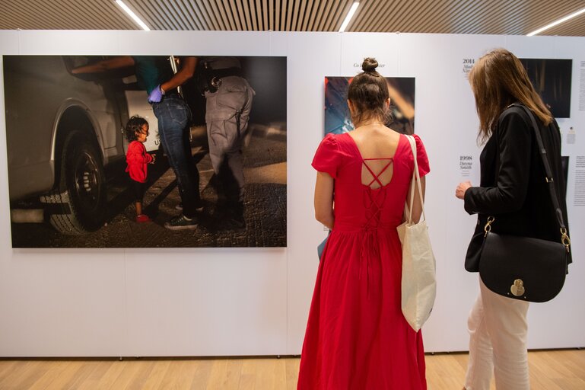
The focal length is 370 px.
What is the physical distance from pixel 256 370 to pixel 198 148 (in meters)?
1.59

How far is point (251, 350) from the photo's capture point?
8.85ft

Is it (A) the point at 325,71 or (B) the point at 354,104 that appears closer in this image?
(B) the point at 354,104

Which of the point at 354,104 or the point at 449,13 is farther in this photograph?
the point at 449,13

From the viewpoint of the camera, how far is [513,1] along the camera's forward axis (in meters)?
4.68

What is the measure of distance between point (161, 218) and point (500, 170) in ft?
6.92

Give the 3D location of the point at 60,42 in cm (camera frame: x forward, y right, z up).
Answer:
(252, -160, 105)

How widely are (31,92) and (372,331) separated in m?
2.66

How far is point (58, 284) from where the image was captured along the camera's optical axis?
2656 millimetres

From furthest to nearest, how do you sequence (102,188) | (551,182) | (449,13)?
(449,13)
(102,188)
(551,182)

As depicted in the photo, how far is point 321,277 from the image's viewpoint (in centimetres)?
168

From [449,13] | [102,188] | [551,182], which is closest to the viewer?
[551,182]

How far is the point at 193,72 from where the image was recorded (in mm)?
2504

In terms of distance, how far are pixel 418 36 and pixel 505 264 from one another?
176 cm

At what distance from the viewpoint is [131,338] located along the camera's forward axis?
8.79 feet

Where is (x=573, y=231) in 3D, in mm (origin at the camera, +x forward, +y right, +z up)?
(2758, 2126, -273)

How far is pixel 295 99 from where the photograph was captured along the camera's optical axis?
8.49 ft

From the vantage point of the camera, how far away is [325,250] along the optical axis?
1.70 meters

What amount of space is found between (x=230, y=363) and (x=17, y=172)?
2.01m

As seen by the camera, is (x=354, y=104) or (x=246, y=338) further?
(x=246, y=338)

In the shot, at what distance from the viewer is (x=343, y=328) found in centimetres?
154

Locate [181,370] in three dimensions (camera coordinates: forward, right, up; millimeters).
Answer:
(2533, -771, -1217)

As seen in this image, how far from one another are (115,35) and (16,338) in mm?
2302
